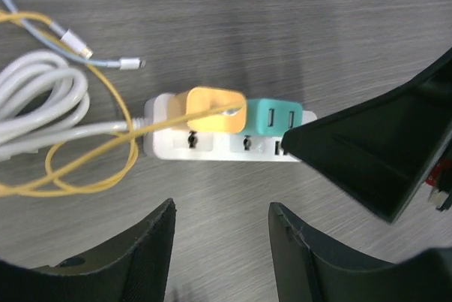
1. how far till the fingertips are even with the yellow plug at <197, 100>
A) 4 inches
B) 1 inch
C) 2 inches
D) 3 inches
D) 3 inches
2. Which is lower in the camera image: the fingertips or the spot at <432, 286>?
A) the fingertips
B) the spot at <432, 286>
B) the spot at <432, 286>
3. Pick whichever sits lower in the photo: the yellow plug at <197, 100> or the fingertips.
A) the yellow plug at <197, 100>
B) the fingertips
B) the fingertips
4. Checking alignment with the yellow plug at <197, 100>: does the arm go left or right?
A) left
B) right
A) left
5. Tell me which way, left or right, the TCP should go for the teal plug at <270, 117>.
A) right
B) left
A) right
